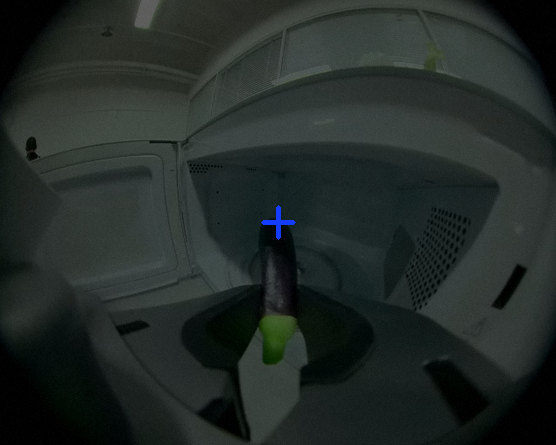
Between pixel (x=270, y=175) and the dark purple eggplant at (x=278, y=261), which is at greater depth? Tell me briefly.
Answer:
Pixel (x=270, y=175) is deeper.
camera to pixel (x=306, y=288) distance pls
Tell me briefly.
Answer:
That's 9.5 cm.
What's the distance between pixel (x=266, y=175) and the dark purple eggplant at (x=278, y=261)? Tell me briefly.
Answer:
I'd say 25.2 cm.
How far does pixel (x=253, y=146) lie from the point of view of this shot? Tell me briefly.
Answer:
The depth is 7.7 cm.
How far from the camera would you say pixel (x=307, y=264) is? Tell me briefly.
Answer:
Its depth is about 25.0 cm.
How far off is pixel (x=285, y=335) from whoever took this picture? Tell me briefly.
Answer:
I'd say 8.6 cm.
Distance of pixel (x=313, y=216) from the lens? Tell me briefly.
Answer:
Approximately 35.4 cm.
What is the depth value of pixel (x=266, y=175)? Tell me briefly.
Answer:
It's about 31.6 cm away.
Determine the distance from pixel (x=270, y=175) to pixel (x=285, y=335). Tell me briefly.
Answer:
About 31.9 cm.
